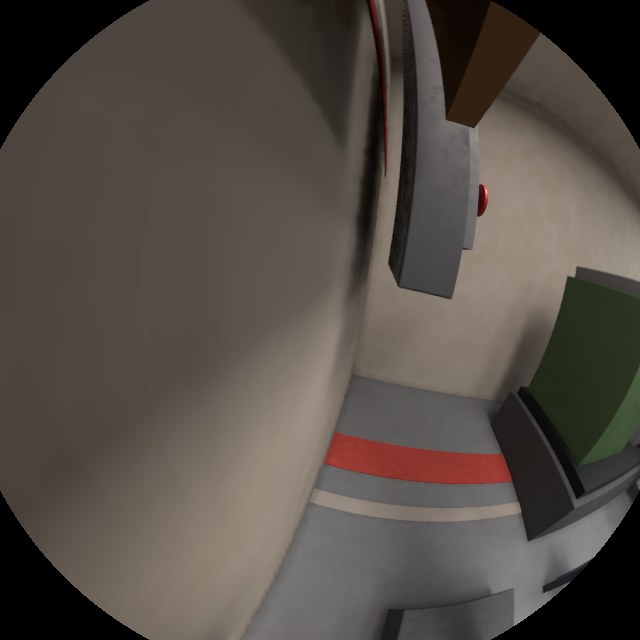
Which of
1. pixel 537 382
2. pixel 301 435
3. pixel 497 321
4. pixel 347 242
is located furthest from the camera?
pixel 497 321

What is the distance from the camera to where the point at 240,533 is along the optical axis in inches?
5.62

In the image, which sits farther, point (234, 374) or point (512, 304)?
point (512, 304)

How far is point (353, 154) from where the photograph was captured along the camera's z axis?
28.4 cm

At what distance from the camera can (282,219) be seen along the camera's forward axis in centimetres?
13.2

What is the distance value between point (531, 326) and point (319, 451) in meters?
2.353

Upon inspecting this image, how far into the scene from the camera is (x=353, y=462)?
1.198m

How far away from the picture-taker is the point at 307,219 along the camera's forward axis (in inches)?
6.83

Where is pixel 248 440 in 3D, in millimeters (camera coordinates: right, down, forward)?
(-56, 94, 146)

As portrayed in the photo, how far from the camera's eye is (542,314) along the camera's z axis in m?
1.426

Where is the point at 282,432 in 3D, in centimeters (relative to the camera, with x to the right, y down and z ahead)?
(-4.4, 13.2, 23.0)

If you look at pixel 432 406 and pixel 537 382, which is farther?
pixel 432 406

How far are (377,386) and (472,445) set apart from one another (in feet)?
3.608

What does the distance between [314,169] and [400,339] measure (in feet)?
6.560

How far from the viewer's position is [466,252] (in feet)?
5.124

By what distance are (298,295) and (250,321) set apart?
0.254ft

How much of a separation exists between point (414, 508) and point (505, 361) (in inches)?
69.73

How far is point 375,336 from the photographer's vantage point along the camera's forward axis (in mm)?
2039

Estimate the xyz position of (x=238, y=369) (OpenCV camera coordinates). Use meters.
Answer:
(-0.048, 0.029, 0.120)

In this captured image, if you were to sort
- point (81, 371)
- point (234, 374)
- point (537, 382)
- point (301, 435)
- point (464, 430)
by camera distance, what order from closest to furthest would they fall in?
point (81, 371), point (234, 374), point (301, 435), point (537, 382), point (464, 430)

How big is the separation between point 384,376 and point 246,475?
216.4 centimetres

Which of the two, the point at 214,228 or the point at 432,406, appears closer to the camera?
the point at 214,228

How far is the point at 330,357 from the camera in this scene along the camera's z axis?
0.467 m
